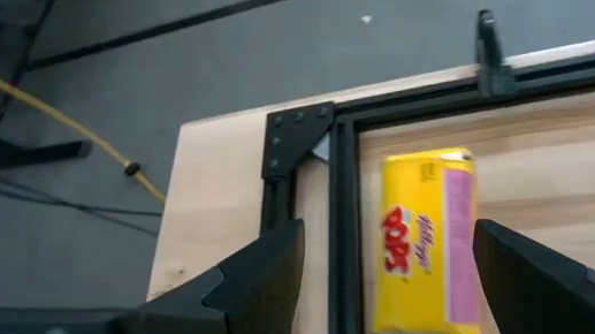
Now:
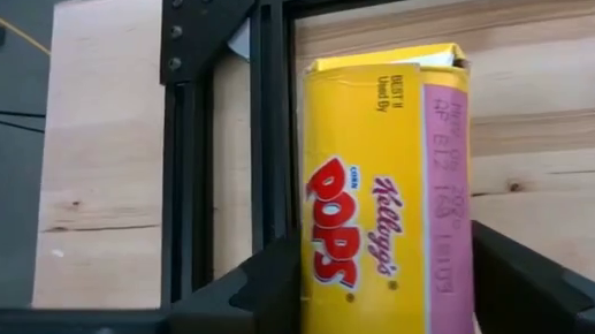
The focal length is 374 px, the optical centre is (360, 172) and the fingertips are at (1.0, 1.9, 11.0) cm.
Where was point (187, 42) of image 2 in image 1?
[282, 148]
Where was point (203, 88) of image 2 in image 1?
[290, 182]
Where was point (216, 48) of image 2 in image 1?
[303, 153]
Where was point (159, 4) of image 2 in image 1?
[264, 123]
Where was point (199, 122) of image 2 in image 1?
[286, 207]
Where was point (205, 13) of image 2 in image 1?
[297, 129]
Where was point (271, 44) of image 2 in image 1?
[344, 148]
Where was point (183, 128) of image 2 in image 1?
[276, 211]
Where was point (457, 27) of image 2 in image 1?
[480, 136]
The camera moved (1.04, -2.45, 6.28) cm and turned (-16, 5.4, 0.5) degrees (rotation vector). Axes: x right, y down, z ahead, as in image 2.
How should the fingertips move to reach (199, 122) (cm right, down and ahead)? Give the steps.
Match in image 1: (286, 207)
Lens distortion: small
Without the rotation = (286, 207) rotated by (16, -5.4, -0.5) degrees = (247, 102)
Parallax in x = 247 − 199 = 48 px
Pixels from centre = 247 − 360 = -113 px
Depth = (focal length × move right − pixels from centre × move ahead) / parallax = (374 × 1.04 − (-113) × 6.28) / 48 = (388.96 − (-709.64)) / 48 = 1098.6 / 48 = 22.9 cm
Right of the camera = (x − centre x) × depth / focal length = (199 − 360) × 22.9 / 374 = -9.9 cm
Down from the camera = (y − centre y) × depth / focal length = (122 − 172) × 22.9 / 374 = -3.1 cm
Offset = (right, down, depth) − fingertips = (-9.9, -3.1, 22.9) − (1.0, 1.9, 11.0) = (-10.9, -5.0, 11.9) cm
Would closing now pinch that exact spot? no
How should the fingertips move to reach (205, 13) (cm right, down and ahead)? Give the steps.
Match in image 1: (297, 129)
Lens distortion: small
Without the rotation = (297, 129) rotated by (16, -5.4, -0.5) degrees = (253, 15)
Parallax in x = 253 − 205 = 48 px
Pixels from centre = 253 − 360 = -107 px
Depth = (focal length × move right − pixels from centre × move ahead) / parallax = (374 × 1.04 − (-107) × 6.28) / 48 = (388.96 − (-671.96)) / 48 = 1060.92 / 48 = 22.1 cm
Right of the camera = (x − centre x) × depth / focal length = (205 − 360) × 22.1 / 374 = -9.2 cm
Down from the camera = (y − centre y) × depth / focal length = (13 − 172) × 22.1 / 374 = -9.4 cm
Offset = (right, down, depth) − fingertips = (-9.2, -9.4, 22.1) − (1.0, 1.9, 11.0) = (-10.2, -11.3, 11.1) cm
Would closing now pinch that exact spot? no
